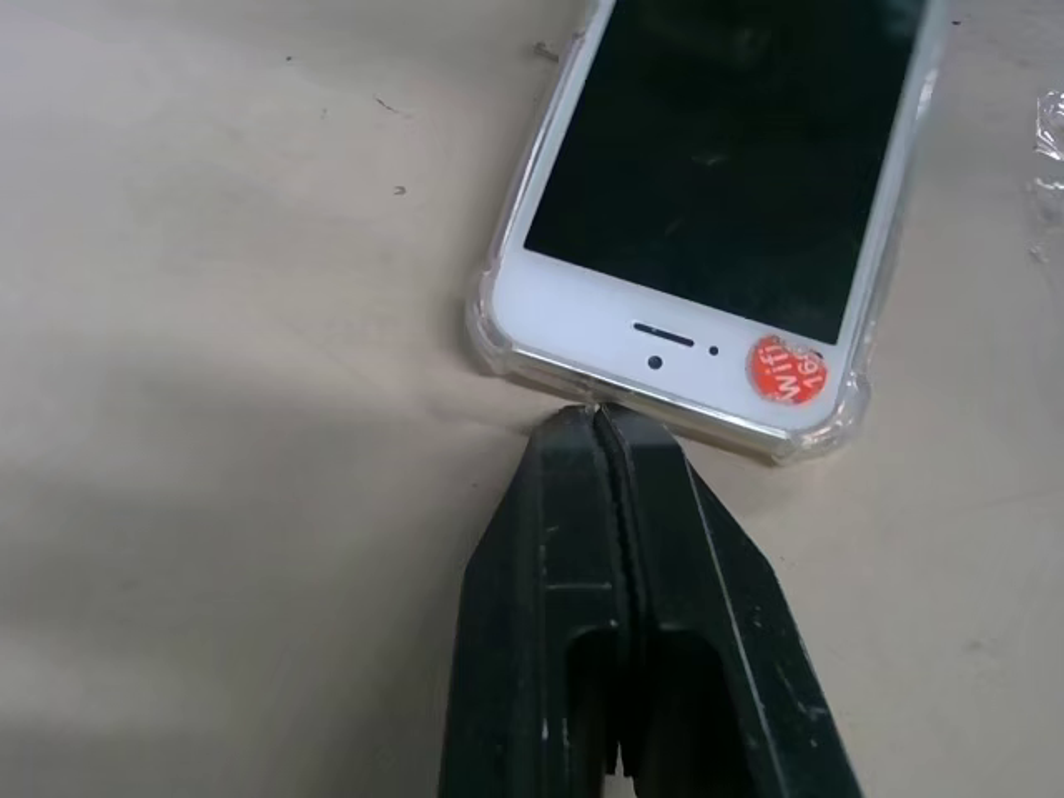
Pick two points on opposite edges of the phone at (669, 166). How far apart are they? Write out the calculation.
Physical span ≈ 5.9 cm
Edges: (541, 127), (889, 235)
Span in pixels = sqrt((889 - 541)^2 + (235 - 127)^2) = 364 px
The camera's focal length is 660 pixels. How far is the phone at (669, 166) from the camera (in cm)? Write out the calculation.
Distance from the camera = focal length * physical span / span in pixels = 660 * 5.9 / 364 = 10.7 cm
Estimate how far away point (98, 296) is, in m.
0.106
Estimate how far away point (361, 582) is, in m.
0.092
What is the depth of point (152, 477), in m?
0.096
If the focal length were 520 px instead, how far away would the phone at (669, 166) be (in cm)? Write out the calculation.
Distance from the camera = focal length * physical span / span in pixels = 520 * 5.9 / 364 = 8.4 cm
